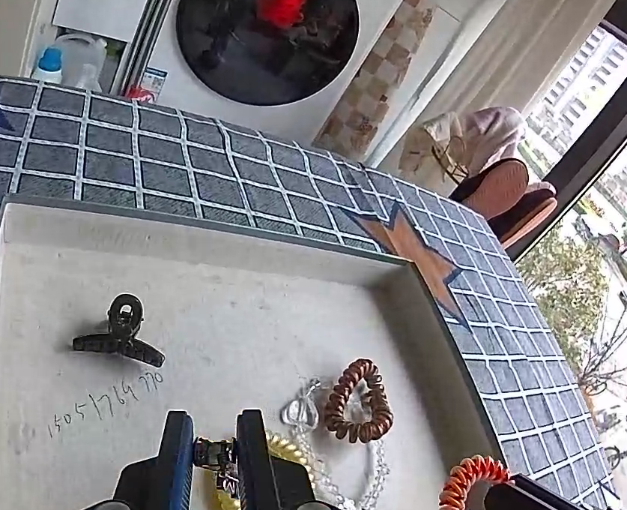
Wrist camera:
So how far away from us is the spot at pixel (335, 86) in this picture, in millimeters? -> 1334 millimeters
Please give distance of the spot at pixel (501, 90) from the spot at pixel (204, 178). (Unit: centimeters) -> 111.8 centimeters
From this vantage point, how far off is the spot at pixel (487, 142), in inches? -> 42.0 inches
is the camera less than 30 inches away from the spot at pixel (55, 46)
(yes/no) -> No
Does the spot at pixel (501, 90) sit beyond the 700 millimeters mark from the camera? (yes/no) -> Yes
